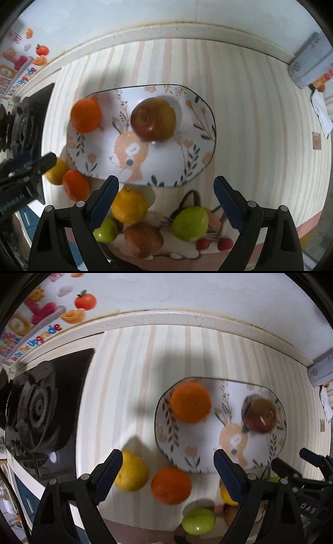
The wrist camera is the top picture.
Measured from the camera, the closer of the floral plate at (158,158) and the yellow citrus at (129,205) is the yellow citrus.
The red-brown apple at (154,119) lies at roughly 15.5 centimetres from the camera.
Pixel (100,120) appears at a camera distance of 22.2 centimetres.
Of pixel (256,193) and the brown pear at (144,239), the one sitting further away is pixel (256,193).
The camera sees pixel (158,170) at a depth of 19.7 centimetres.
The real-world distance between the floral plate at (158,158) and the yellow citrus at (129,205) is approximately 8.6 centimetres.
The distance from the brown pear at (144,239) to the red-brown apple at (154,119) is 17.4 centimetres.
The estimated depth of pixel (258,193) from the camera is 18.3 centimetres.
